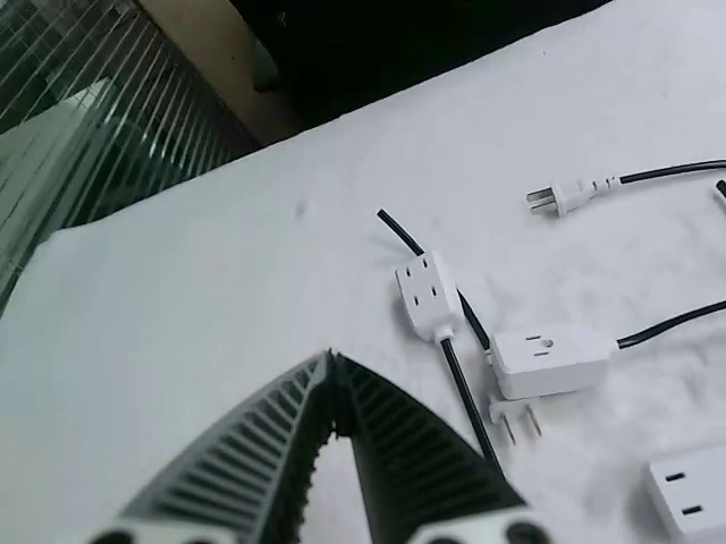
Query: After exchanging the two side halves of this picture, would the right half contain the loose two-prong plug?
Result: no
Query: If the camera pans left, does the loose two-prong plug leave the frame later or earlier than whatever is at the centre right now?
Result: earlier
Query: If a horizontal line swept up the image from its bottom edge, which would it touch first, the small white socket block at (425, 292) or the loose two-prong plug?
Result: the loose two-prong plug
Query: Suppose the gripper picks items starting from the bottom of the frame and working up. Which of the loose two-prong plug or the small white socket block at (425, 292) does it pick second?
Result: the small white socket block
